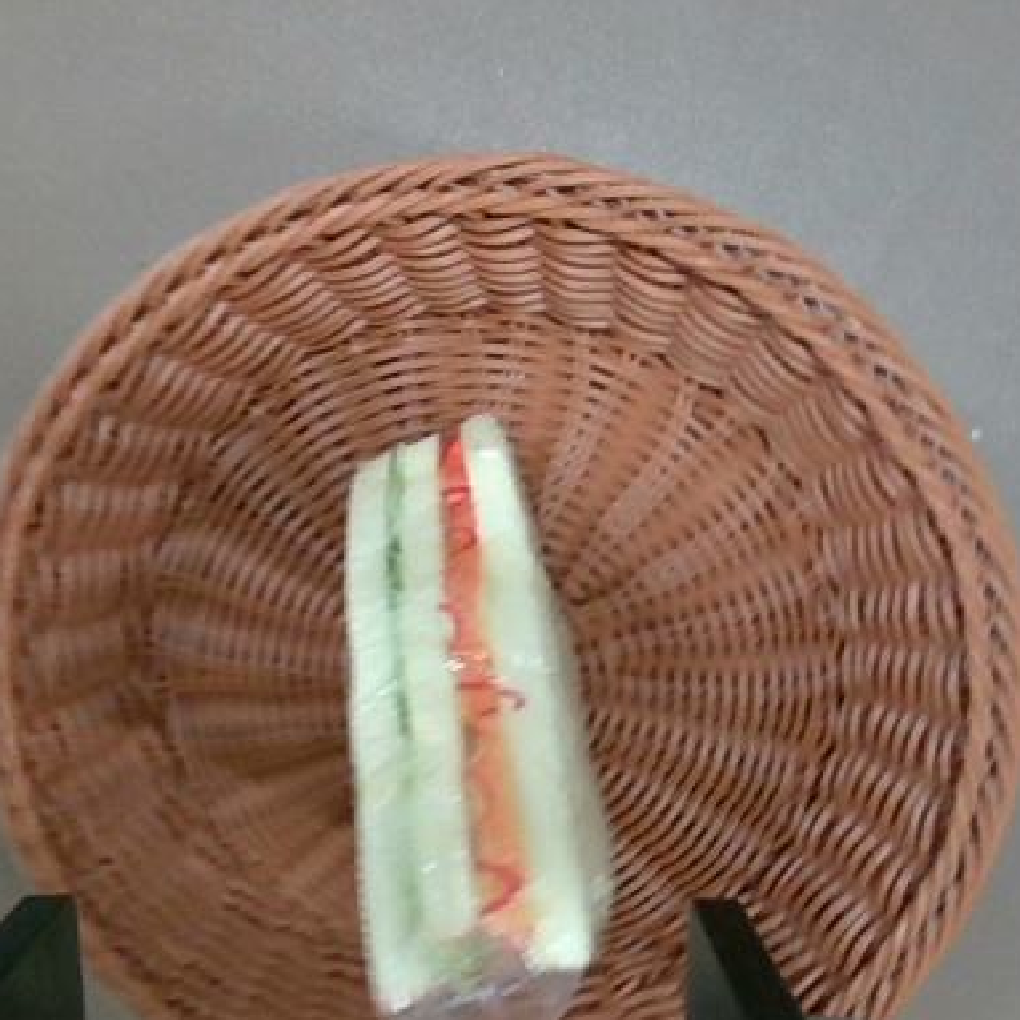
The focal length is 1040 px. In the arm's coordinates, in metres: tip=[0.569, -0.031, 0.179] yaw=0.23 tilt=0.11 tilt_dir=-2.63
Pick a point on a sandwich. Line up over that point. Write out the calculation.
Sandwich: at (462, 731)
Spot straight below the gripper: (446, 748)
Gap right in the picture ≈ 0.004 m
Gap up in the picture ≈ 0.003 m
Picture right, in the arm's axes = (cos(yaw), sin(yaw)) = (cos(0.23), sin(0.23)) = (0.974, 0.228)
Picture up, in the arm's axes = (-sin(yaw), cos(yaw)) = (-0.228, 0.974)
Move = gap right × picture right + gap up × picture up = 0.004 × (0.974, 0.228) + 0.003 × (-0.228, 0.974) = (0.003, 0.004) m
Goal = tip + move = (0.569, -0.031) + (0.003, 0.004) = (0.572, -0.027) m
Distance to move = √(0.003² + 0.004²) = 0.005 m
Lined up already (within 0.02 m)? 0.005 < 0.02, so yes
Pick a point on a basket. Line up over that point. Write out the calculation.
Basket: at (808, 544)
Spot straight below the gripper: (446, 748)
Gap right in the picture ≈ 0.098 m
Gap up in the picture ≈ 0.034 m
Picture right, in the arm's axes = (cos(yaw), sin(yaw)) = (cos(0.23), sin(0.23)) = (0.974, 0.228)
Picture up, in the arm's axes = (-sin(yaw), cos(yaw)) = (-0.228, 0.974)
Move = gap right × picture right + gap up × picture up = 0.098 × (0.974, 0.228) + 0.034 × (-0.228, 0.974) = (0.088, 0.055) m
Goal = tip + move = (0.569, -0.031) + (0.088, 0.055) = (0.657, 0.024) m
Distance to move = √(0.088² + 0.055²) = 0.104 m
Lined up already (within 0.02 m)? 0.104 ≥ 0.02, so no
